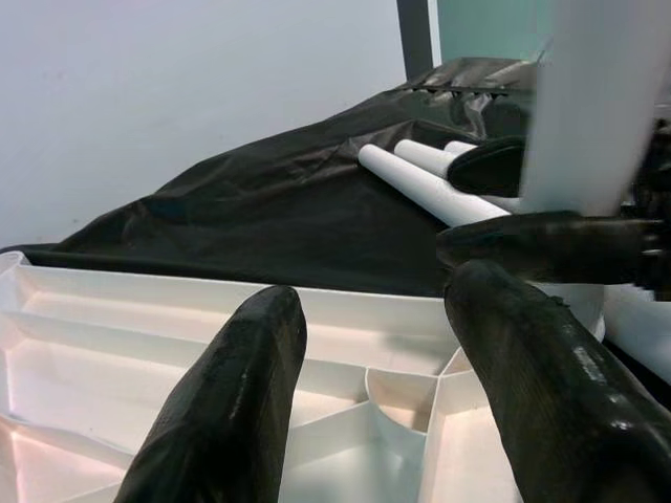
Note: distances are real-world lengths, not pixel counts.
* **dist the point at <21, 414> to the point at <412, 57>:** 76.2 centimeters
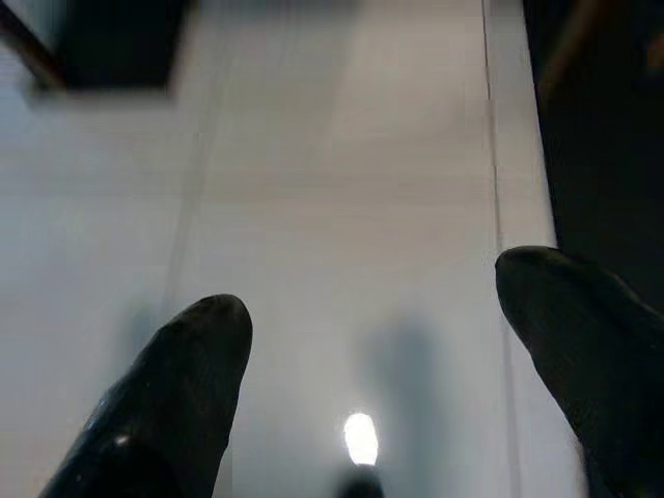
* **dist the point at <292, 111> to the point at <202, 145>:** 18.2 centimeters
